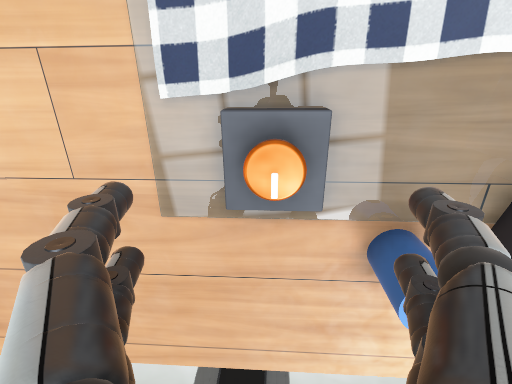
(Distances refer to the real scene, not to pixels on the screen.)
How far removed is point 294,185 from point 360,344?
10.96 inches

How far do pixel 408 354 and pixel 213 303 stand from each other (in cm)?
28.1

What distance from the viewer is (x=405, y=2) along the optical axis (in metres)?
0.214

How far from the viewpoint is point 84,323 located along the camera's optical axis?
50 millimetres

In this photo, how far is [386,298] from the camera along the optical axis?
0.333m

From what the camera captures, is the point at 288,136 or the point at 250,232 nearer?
the point at 288,136

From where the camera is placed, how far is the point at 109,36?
239mm

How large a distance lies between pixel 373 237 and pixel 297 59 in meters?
0.207

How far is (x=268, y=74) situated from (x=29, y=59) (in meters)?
0.228

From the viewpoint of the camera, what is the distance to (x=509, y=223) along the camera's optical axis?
0.884ft

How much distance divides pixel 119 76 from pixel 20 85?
10.3 centimetres

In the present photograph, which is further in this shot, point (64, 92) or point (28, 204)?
point (28, 204)

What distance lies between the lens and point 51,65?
25.1cm

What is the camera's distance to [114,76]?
0.826 feet

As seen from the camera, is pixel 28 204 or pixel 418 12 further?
pixel 28 204

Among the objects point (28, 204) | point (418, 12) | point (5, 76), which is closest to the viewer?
point (418, 12)

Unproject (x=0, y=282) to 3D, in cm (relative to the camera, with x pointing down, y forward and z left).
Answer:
(12.4, 36.2, 35.1)

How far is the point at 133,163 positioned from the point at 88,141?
50mm

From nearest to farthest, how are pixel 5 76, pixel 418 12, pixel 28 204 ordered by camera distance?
1. pixel 418 12
2. pixel 5 76
3. pixel 28 204

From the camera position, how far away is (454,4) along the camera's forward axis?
212 mm

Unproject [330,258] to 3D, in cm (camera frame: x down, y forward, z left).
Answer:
(8.0, 31.5, -8.9)

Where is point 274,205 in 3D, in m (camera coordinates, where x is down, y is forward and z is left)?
(0.014, 0.269, -0.019)

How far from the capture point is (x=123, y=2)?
0.749ft
